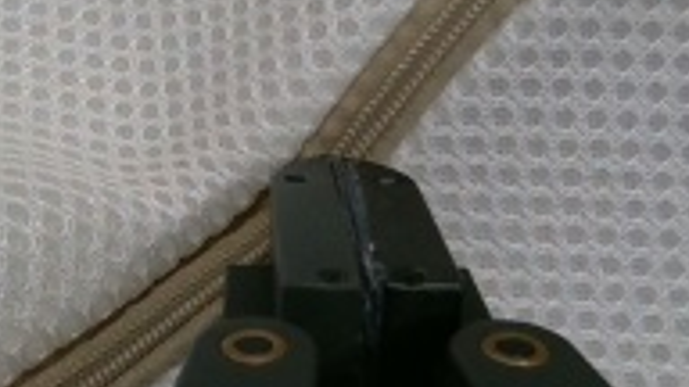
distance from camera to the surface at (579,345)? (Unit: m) The depth is 0.105 meters.
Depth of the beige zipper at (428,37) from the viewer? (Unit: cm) Its depth is about 12.3 centimeters.
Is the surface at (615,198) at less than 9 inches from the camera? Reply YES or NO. YES.
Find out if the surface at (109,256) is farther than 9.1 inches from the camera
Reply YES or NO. NO.
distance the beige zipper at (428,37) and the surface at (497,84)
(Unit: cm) Around 1.3 centimeters.
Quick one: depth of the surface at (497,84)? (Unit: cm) 12.3 centimeters from the camera.
